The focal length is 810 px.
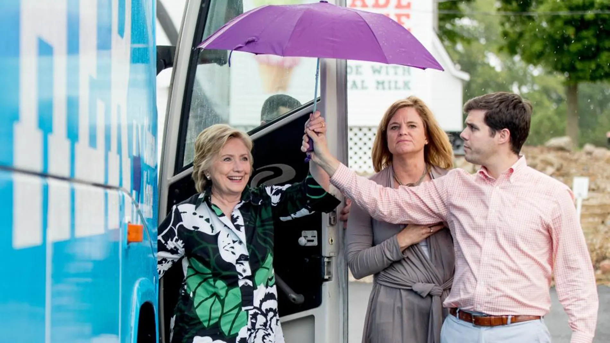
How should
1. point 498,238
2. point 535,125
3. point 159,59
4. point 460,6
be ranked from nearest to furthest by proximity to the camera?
1. point 498,238
2. point 159,59
3. point 460,6
4. point 535,125

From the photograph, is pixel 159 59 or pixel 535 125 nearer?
pixel 159 59

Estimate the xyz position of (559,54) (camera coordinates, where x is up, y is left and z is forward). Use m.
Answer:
(2.59, -5.65, 18.02)

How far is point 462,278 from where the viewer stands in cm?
320

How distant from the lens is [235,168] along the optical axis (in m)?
3.46

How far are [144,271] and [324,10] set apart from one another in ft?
4.27

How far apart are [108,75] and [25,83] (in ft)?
2.08

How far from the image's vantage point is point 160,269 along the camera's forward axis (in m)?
3.44

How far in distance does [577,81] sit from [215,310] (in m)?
16.1

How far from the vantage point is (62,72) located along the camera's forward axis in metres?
1.54

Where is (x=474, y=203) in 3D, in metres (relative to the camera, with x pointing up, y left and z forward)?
(-0.13, -0.68, 3.24)

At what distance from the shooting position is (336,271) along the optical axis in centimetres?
372

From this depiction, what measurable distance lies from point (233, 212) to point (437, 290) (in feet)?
3.01

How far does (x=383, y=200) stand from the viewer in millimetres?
3406

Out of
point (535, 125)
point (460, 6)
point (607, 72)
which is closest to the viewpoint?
point (607, 72)

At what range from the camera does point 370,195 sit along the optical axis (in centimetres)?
341

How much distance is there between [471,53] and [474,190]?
52.7 m

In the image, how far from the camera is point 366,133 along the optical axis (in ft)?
57.7

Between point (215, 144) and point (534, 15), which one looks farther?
point (534, 15)

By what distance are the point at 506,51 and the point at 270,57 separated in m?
16.3

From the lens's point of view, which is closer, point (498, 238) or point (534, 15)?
point (498, 238)

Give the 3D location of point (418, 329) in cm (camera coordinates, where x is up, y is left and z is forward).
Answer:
(-67, -48, 347)

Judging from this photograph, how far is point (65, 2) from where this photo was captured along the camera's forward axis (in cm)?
157
